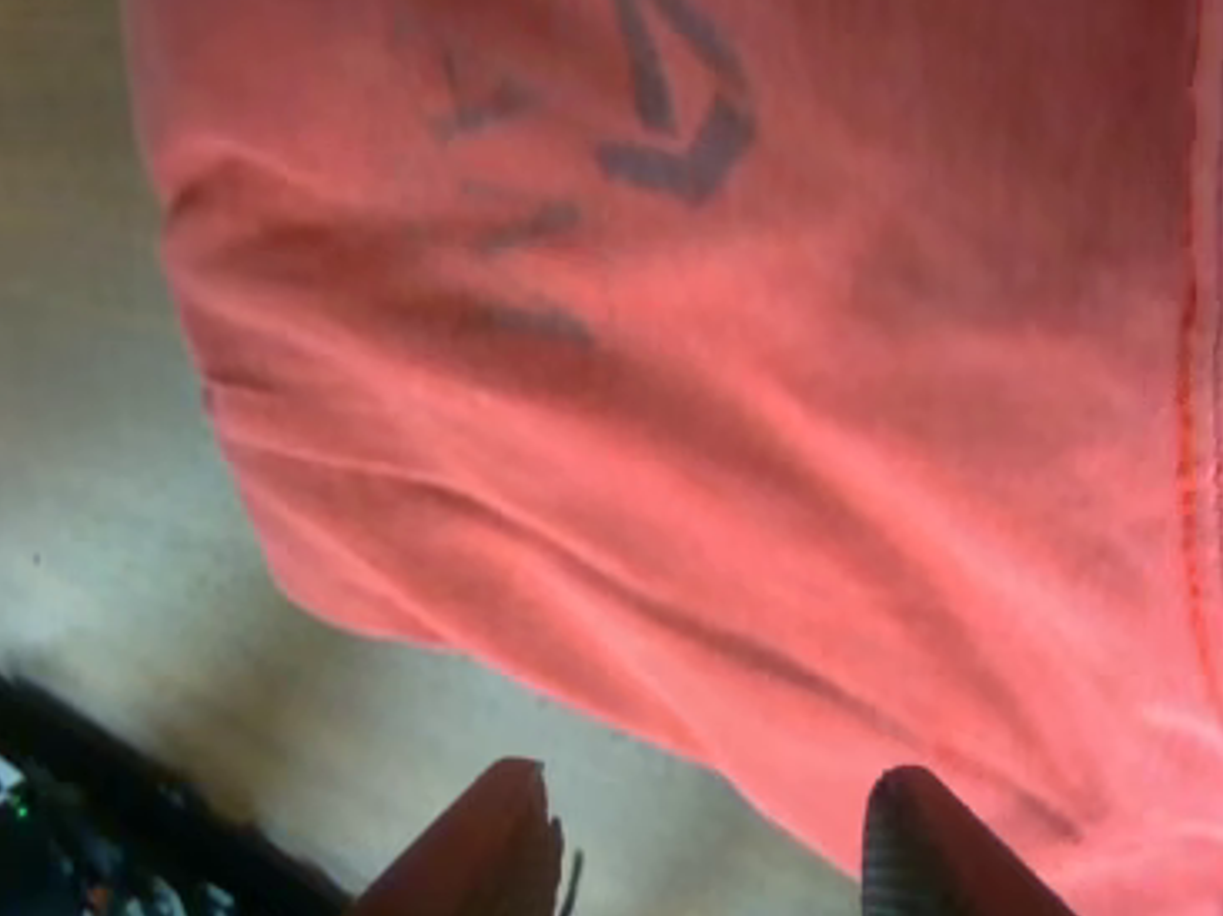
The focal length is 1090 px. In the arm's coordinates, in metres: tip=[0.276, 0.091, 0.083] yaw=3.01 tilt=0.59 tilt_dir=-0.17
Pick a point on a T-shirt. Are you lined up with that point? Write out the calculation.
T-shirt: pixel (800, 182)
Spot straight below the gripper: (1030, 465)
Gap right in the image ≈ -0.040 m
Gap up in the image ≈ 0.037 m
Image right, in the arm's axes = (cos(yaw), sin(yaw)) = (cos(3.01), sin(3.01)) = (-0.991, 0.131)
Image up, in the arm's axes = (-sin(yaw), cos(yaw)) = (-0.131, -0.991)
Move = gap right * image right + gap up * image up = -0.040 * (-0.991, 0.131) + 0.037 * (-0.131, -0.991) = (0.035, -0.042) m
New position = tip + move = (0.276, 0.091) + (0.035, -0.042) = (0.311, 0.049) m
Length of the move = sqrt(0.035^2 + (-0.042)^2) = 0.055 m
Lined up (within 0.02 m)? 0.055 >= 0.02, so no
